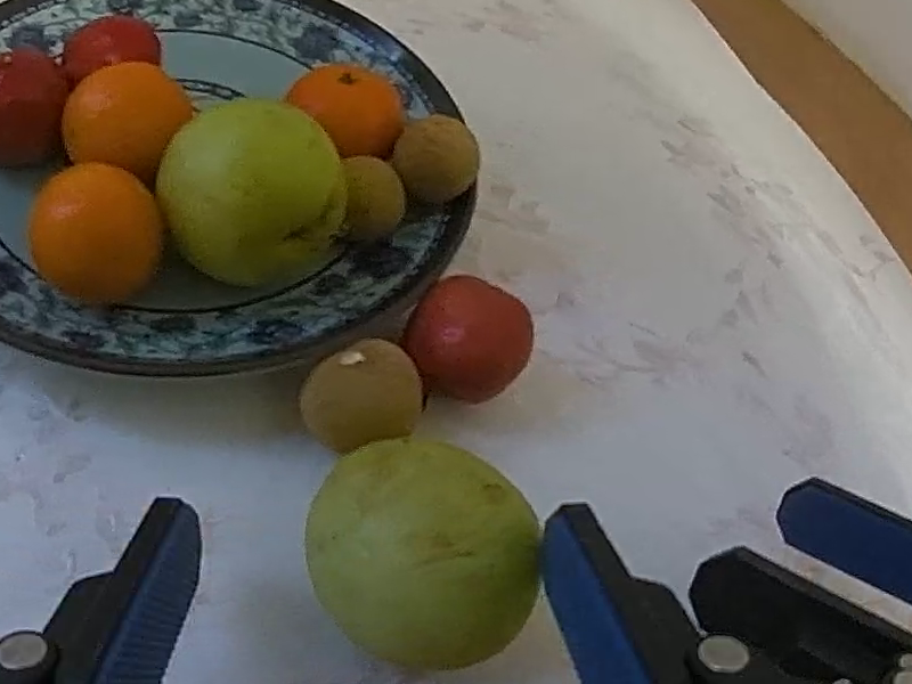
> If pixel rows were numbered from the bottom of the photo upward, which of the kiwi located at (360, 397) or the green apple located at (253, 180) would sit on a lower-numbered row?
the kiwi
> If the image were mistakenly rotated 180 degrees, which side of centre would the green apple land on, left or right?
right
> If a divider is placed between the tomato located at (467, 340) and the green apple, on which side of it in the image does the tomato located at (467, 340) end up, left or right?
right
